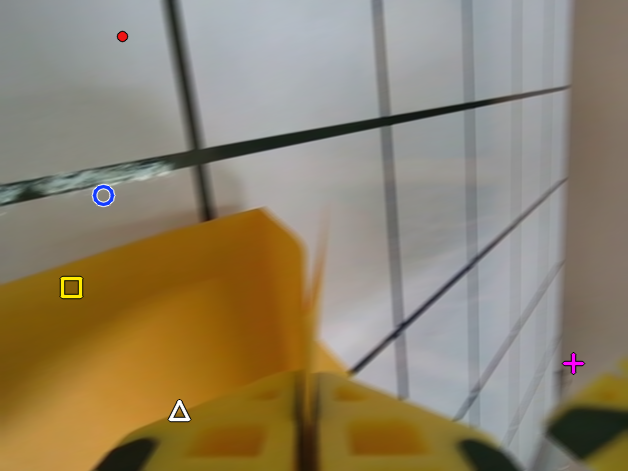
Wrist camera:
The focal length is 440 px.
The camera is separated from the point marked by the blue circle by 4 inches.
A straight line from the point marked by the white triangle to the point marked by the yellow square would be 2 inches long.
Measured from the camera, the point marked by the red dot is 4 inches away.
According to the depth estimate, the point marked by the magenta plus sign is 25 inches from the camera.
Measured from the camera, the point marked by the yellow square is 4 inches away.
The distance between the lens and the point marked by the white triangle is 5 inches.
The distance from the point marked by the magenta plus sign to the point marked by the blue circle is 28 inches.
